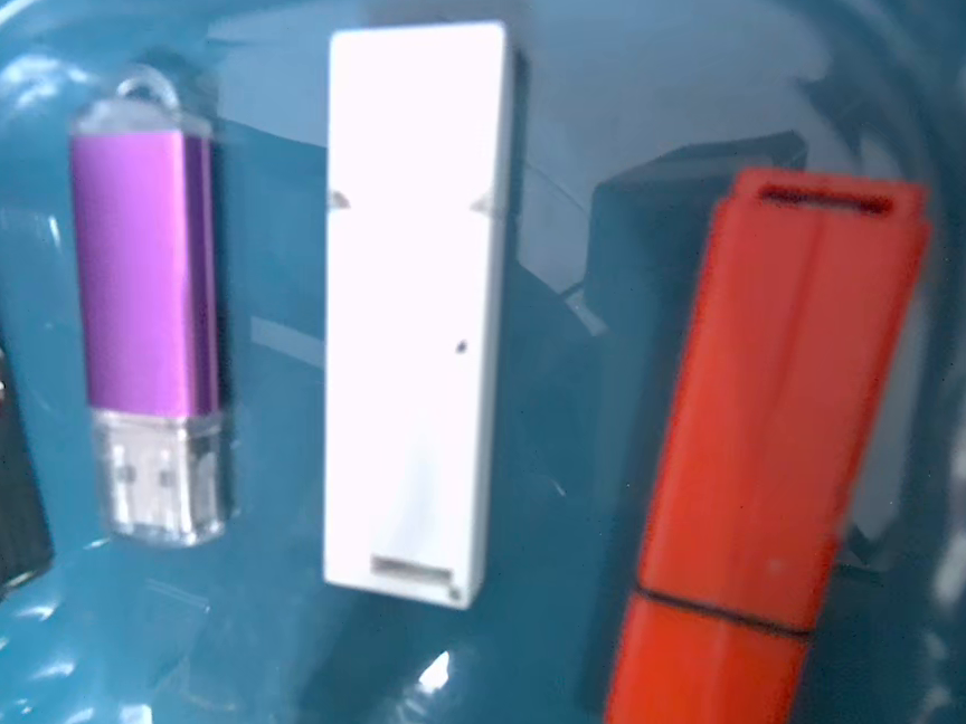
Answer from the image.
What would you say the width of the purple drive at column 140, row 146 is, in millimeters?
18 millimeters
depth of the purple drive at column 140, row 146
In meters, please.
0.091 meters
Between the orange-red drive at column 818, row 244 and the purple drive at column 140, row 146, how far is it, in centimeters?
7.5 centimeters
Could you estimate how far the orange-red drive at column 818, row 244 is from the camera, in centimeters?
7.0 centimeters
